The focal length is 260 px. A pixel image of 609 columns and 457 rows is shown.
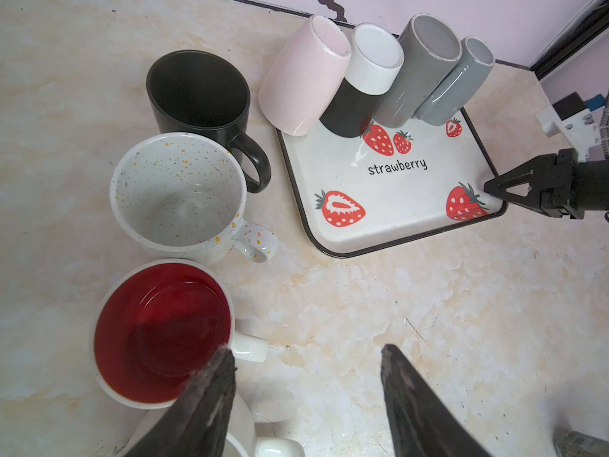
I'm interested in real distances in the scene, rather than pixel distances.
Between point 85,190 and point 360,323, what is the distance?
1.020 feet

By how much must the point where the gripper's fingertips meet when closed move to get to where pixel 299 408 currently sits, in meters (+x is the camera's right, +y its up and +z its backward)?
(-0.004, -0.112, -0.153)

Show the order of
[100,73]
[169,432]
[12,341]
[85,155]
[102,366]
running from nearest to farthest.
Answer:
1. [169,432]
2. [102,366]
3. [12,341]
4. [85,155]
5. [100,73]

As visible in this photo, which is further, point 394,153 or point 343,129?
point 394,153

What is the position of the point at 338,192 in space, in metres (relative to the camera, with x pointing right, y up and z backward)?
(0.045, 0.045, -0.332)

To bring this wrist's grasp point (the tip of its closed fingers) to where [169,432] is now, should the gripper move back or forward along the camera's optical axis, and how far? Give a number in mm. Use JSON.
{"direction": "back", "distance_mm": 34}

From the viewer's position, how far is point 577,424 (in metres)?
0.33

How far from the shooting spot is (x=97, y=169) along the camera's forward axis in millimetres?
259

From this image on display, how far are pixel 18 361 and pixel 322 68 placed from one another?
0.35 metres

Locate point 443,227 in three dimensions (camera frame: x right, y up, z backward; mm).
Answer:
(197, 2, -359)

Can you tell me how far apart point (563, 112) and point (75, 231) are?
57.7cm

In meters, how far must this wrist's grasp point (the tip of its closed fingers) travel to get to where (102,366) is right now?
0.14

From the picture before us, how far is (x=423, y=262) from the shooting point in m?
0.34

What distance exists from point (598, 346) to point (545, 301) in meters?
0.10

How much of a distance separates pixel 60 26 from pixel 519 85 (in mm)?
826

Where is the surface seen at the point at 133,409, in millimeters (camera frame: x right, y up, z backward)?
(-140, -137, -215)

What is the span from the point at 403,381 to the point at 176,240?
0.23 metres

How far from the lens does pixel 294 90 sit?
277 mm

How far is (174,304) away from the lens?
237 mm

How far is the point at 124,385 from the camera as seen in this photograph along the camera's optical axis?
0.537 feet

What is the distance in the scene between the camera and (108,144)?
27.0 cm

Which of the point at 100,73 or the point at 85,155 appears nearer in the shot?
the point at 85,155

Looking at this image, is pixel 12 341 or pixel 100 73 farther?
pixel 100 73

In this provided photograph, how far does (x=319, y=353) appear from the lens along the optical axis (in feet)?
0.88

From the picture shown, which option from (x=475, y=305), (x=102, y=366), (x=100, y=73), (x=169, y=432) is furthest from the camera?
(x=475, y=305)

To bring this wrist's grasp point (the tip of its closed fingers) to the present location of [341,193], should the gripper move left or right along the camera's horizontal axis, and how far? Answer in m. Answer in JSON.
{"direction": "right", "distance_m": 0.049}

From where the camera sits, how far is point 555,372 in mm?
346
